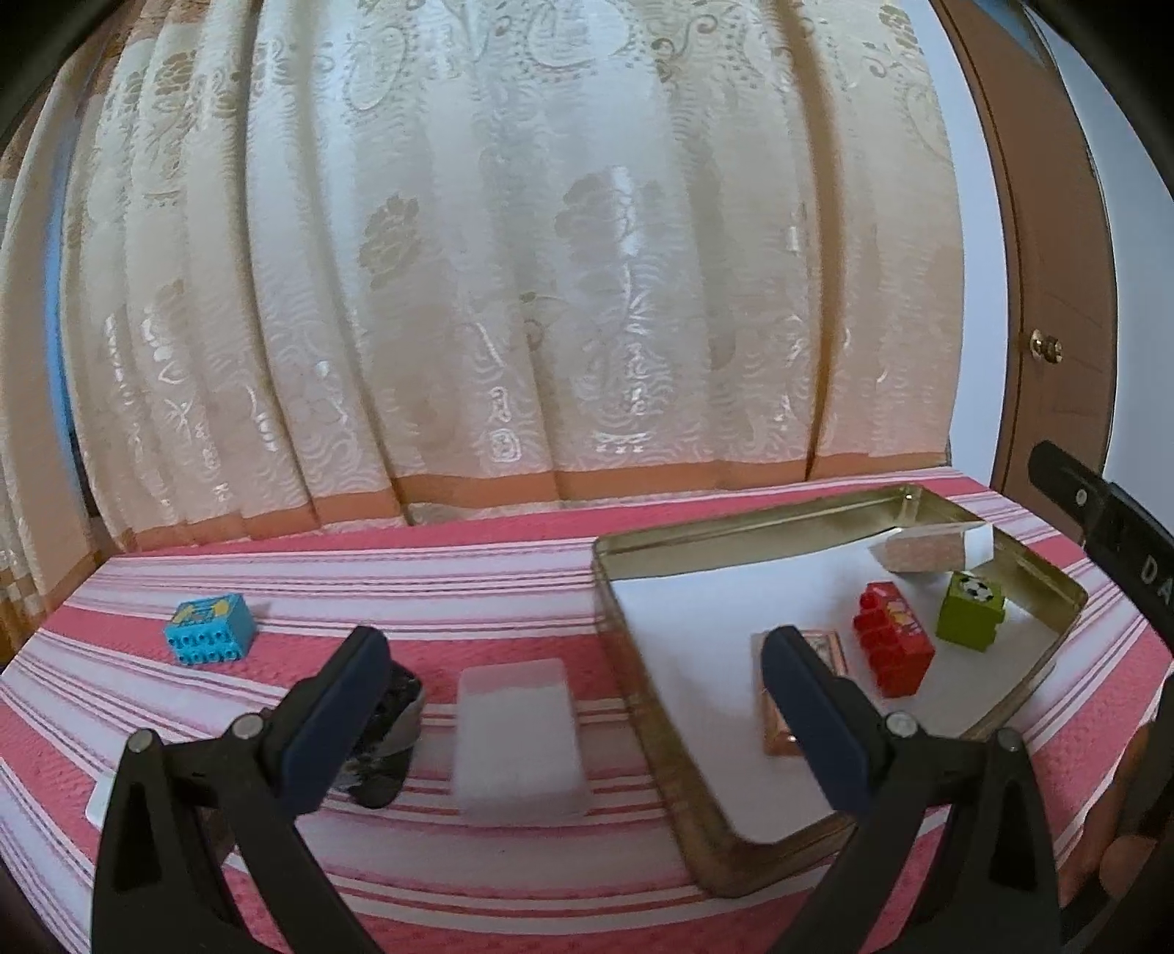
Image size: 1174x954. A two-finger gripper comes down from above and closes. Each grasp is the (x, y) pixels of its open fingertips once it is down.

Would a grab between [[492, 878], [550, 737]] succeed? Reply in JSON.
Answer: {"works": false, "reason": "finger_hits_object"}

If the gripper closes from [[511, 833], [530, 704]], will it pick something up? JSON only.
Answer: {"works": false, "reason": "finger_hits_object"}

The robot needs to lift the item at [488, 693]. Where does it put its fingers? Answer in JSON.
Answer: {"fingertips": [[442, 754], [602, 745]]}

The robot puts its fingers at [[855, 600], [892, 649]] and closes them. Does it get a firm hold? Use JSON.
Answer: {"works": false, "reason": "finger_hits_object"}

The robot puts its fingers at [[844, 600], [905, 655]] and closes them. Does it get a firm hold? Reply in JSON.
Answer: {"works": false, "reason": "finger_hits_object"}

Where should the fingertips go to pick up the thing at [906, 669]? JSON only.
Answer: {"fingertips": [[826, 632], [944, 666]]}

